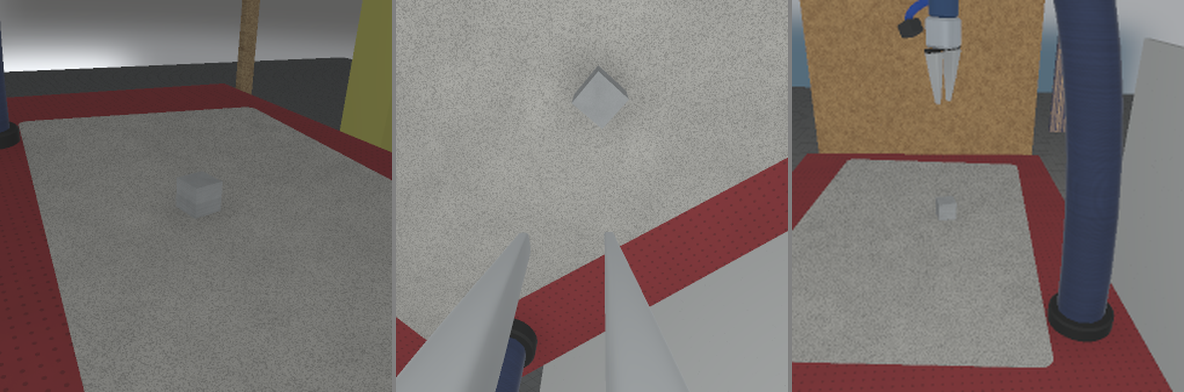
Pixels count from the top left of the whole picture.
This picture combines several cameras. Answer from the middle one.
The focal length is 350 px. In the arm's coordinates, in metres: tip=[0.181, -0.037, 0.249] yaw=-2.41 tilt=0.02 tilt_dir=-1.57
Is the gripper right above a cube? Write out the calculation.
Cube: pixel (600, 97)
Going straight down, the gripper lands at: (585, 106)
Gap right in the picture ~ 0.013 m
Gap up in the picture ~ 0.007 m
Picture right, in the arm's axes = (cos(yaw), sin(yaw)) = (cos(-2.41), sin(-2.41)) = (-0.744, -0.668)
Picture up, in the arm's axes = (-sin(yaw), cos(yaw)) = (0.668, -0.744)
Move = gap right * picture right + gap up * picture up = 0.013 * (-0.744, -0.668) + 0.007 * (0.668, -0.744) = (-0.005, -0.014) m
New position = tip + move = (0.181, -0.037) + (-0.005, -0.014) = (0.176, -0.051) m
Distance to move = sqrt((-0.005)**2 + (-0.014)**2) = 0.015 m
Lined up (within 0.02 m)? 0.015 < 0.02, so yes
